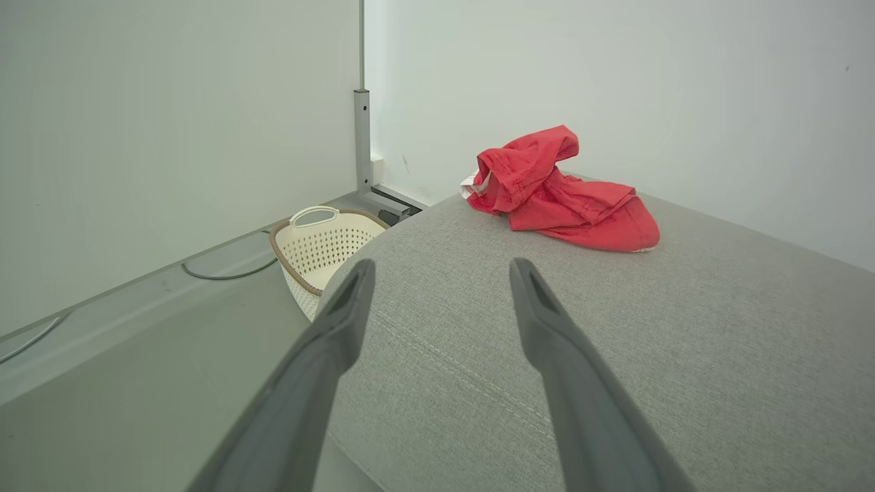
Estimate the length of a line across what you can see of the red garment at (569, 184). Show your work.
Real span ~ 18.0 cm
Edges: (478, 163), (641, 201)
Span in pixels = sqrt((641 - 478)**2 + (201 - 163)**2) = 167 px
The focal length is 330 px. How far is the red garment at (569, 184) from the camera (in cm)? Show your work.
Distance = focal length * real span / span in pixels = 330 * 18.0 / 167 = 35.6 cm
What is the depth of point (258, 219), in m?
0.799
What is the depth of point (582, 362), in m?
0.071
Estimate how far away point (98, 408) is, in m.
0.475
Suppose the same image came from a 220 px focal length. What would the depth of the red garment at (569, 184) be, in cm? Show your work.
Distance = focal length * real span / span in pixels = 220 * 18.0 / 167 = 23.7 cm
